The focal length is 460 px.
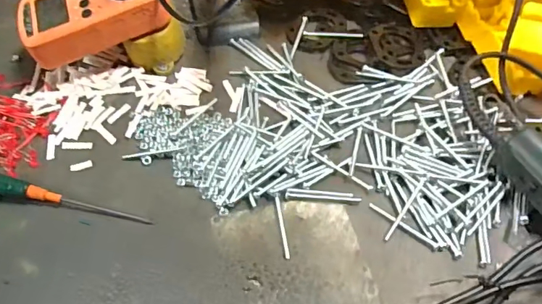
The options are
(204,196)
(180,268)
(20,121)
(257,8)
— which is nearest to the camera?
(180,268)

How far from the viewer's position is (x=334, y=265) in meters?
0.32

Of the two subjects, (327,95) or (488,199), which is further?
(327,95)

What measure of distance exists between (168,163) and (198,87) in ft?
0.28

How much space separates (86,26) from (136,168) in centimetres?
12.6

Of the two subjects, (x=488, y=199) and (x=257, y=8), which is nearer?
(x=488, y=199)

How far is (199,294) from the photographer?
30.6 centimetres

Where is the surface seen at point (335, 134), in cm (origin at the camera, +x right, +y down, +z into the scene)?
(5.3, -1.3, 39.8)

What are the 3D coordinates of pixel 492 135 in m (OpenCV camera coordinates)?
(0.166, -0.011, 0.367)

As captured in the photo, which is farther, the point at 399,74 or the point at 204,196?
the point at 399,74

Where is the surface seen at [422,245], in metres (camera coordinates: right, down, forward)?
(0.109, 0.070, 0.341)

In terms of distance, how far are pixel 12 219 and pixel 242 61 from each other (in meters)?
0.25

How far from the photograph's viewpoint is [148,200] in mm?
357

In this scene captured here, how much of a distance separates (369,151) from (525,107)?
0.15 meters

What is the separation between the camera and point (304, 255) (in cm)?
32.6

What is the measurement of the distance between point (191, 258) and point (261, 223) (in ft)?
0.19

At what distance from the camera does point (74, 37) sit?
38.8 cm

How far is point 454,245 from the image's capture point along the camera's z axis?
1.115 ft

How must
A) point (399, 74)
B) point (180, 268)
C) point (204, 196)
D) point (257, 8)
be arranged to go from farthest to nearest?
point (257, 8), point (399, 74), point (204, 196), point (180, 268)

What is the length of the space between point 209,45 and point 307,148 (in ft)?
0.53

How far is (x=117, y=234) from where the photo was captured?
336 millimetres

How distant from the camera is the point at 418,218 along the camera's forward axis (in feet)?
1.15

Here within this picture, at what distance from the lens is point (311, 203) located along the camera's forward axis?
0.36 metres
